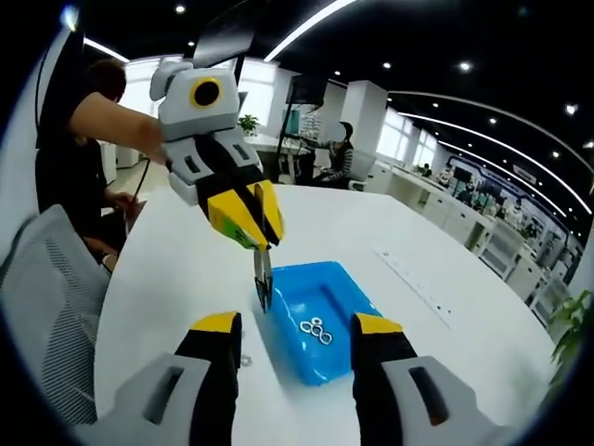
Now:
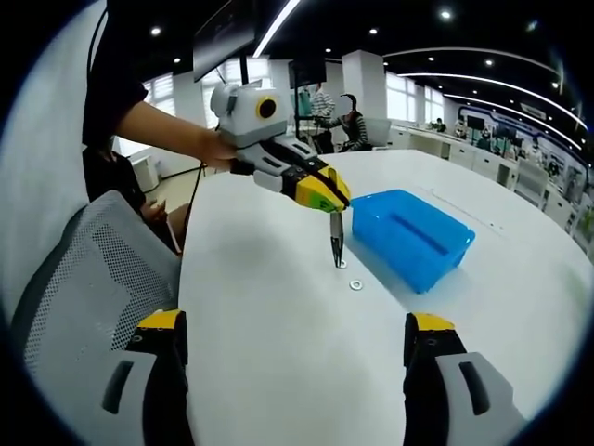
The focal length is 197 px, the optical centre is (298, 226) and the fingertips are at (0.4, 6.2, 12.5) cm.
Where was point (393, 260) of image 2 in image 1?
[293, 346]
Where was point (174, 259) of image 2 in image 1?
[102, 281]
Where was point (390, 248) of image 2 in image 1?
[291, 334]
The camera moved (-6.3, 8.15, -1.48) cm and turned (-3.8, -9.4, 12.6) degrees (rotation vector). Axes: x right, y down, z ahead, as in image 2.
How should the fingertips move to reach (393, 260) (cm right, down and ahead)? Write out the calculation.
Same point in image 1: (293, 346)
Lens distortion: too large to triangulate
Depth ≈ 22.3 cm
Right of the camera ≈ 12.0 cm
Down from the camera ≈ 4.3 cm
Offset = (right, down, depth) − fingertips = (12.0, 4.3, 22.3) − (0.4, 6.2, 12.5) = (11.6, -1.9, 9.8) cm
Would closing now pinch that exact spot? no
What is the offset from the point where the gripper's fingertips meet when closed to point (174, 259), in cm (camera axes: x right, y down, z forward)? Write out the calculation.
Same point in image 1: (102, 281)
Lens distortion: too large to triangulate
Depth ≈ 25.7 cm
Right of the camera ≈ -19.2 cm
Down from the camera ≈ 5.1 cm
Offset = (right, down, depth) − fingertips = (-19.2, 5.1, 25.7) − (0.4, 6.2, 12.5) = (-19.6, -1.1, 13.2) cm
Would closing now pinch that exact spot? no
